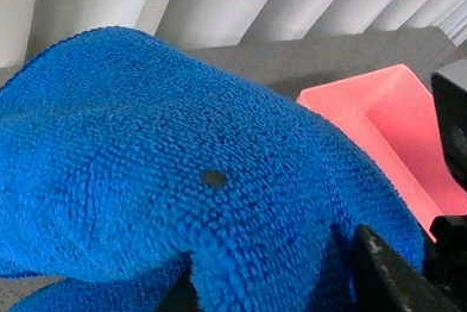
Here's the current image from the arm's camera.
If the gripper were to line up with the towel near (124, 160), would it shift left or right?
Left
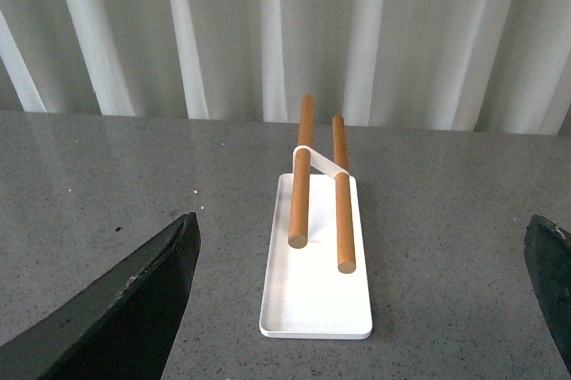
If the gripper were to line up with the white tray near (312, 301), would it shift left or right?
Left
